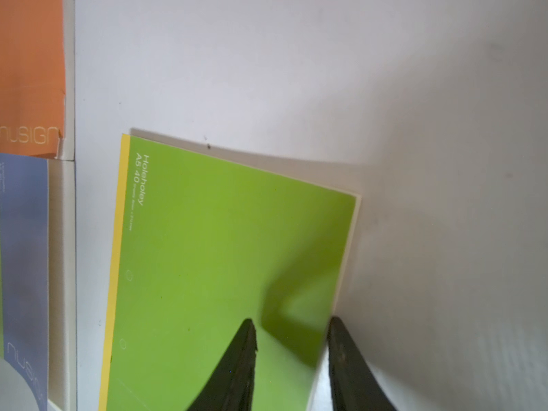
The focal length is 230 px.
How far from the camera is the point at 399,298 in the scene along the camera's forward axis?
8.7cm

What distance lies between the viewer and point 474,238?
0.07m

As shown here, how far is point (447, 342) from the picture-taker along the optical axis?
0.263 feet

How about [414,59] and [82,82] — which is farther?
[82,82]

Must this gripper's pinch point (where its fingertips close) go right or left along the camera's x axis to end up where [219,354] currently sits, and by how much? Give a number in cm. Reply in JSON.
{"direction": "left", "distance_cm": 3.4}

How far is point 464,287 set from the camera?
0.250 feet

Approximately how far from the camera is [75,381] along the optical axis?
0.642 ft

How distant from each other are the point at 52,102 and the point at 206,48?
15.0cm

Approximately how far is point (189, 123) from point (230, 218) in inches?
2.12

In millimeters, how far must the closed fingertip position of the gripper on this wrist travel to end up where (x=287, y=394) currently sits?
36

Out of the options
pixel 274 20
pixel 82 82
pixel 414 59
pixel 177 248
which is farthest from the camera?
pixel 82 82

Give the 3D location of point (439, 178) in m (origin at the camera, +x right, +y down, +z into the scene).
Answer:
(0.058, -0.009, 0.077)

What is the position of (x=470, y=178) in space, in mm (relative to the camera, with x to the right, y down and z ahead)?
(65, -8, 73)

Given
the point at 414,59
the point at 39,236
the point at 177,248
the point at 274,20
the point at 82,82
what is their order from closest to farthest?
the point at 414,59
the point at 274,20
the point at 177,248
the point at 82,82
the point at 39,236

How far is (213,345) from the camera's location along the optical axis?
127mm

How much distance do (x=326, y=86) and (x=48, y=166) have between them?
0.746 feet

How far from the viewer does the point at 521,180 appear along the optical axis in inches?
2.66

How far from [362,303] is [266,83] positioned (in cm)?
9.9

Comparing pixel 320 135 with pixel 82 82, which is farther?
pixel 82 82

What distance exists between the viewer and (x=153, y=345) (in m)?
0.15

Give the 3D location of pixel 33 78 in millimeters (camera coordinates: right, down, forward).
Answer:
(-199, -98, 200)

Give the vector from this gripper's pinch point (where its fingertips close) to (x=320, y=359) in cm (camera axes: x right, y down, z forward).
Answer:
(1.6, 1.3, 0.5)

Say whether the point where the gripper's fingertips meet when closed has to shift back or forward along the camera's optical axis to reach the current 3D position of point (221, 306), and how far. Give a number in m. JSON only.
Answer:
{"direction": "forward", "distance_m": 0.027}

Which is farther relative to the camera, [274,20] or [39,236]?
[39,236]

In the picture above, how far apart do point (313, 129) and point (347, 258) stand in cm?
5.2

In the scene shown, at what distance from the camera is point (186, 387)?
0.14 metres

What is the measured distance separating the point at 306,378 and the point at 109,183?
164 mm
